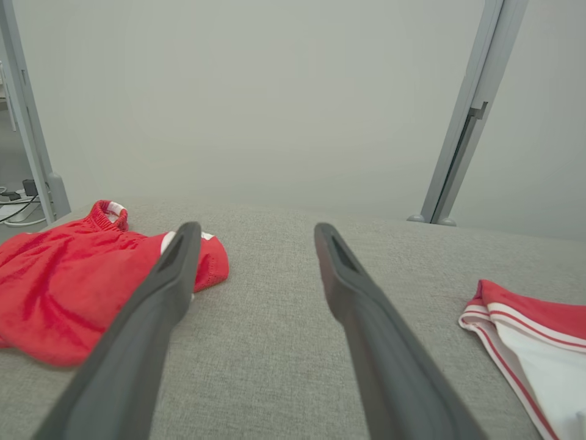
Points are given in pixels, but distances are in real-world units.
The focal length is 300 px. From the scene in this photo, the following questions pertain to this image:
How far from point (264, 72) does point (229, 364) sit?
0.58 m

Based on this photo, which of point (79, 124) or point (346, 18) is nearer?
point (346, 18)

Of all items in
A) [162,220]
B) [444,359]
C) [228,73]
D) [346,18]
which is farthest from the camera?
[228,73]

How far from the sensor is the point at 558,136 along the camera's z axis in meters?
0.63

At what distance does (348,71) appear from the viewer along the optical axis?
0.60m

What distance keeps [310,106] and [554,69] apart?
0.46 meters

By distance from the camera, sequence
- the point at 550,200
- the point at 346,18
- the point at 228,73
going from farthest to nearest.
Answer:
the point at 550,200 > the point at 228,73 > the point at 346,18

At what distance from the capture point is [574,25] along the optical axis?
0.54 meters

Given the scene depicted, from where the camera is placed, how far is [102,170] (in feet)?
2.48

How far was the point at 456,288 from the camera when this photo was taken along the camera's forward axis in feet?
0.98

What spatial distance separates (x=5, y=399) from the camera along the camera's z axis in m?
0.17

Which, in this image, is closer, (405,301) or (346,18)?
(405,301)

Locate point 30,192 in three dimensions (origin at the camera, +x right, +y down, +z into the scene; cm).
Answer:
(-105.0, -10.8, 108.2)

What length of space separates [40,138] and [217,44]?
56.2 cm

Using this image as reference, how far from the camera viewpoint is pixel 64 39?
603 millimetres

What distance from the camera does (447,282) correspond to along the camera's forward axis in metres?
0.31

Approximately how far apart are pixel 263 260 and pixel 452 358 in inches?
7.03

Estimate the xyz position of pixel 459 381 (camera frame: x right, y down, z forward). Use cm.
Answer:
(11.3, 11.0, 21.1)

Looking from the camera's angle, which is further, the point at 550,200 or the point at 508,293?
the point at 550,200

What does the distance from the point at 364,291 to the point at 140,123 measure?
0.76 meters

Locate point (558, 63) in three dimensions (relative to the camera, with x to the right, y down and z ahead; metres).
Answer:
(0.498, -0.294, 0.567)

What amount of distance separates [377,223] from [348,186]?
308 mm

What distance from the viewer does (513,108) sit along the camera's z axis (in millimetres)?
613
